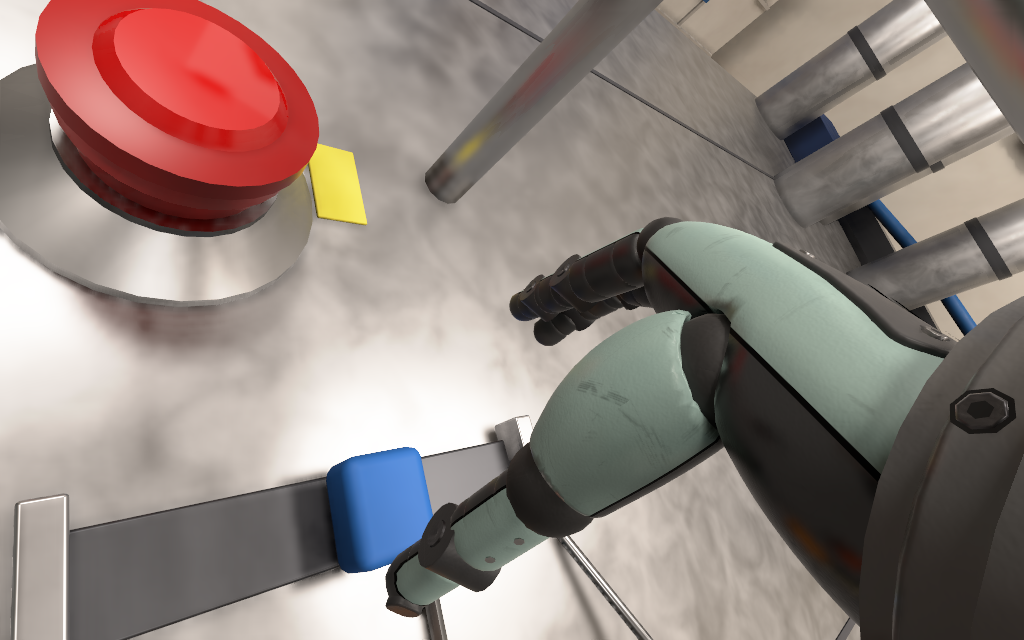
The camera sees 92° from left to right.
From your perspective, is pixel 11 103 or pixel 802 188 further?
pixel 802 188

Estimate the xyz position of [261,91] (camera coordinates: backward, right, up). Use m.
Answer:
(-0.259, -0.131, 0.120)

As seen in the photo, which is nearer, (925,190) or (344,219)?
(344,219)

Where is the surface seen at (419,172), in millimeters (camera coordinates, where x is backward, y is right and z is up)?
(-459, -86, 137)

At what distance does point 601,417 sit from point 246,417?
0.265 metres

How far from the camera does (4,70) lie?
0.272 meters

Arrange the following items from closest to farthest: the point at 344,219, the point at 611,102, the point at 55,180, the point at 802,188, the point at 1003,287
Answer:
the point at 55,180 → the point at 344,219 → the point at 611,102 → the point at 802,188 → the point at 1003,287

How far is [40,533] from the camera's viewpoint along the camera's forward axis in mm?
192

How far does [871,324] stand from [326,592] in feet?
0.978

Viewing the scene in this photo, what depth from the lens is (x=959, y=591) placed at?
36 millimetres

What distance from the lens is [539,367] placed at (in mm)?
459

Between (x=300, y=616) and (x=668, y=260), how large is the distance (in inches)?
10.80

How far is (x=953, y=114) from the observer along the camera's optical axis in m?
1.143

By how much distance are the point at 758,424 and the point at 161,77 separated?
0.921 ft

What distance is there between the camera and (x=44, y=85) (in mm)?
210

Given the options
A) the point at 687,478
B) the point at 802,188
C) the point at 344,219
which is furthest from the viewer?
the point at 802,188

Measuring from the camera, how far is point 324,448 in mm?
303

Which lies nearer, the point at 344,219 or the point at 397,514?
the point at 397,514

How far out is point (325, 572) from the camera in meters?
0.276

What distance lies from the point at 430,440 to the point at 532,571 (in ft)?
0.409

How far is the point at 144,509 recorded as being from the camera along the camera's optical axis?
0.777 feet

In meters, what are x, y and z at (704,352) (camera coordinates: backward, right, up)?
(-0.074, 0.029, -0.005)

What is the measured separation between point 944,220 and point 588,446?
2822mm
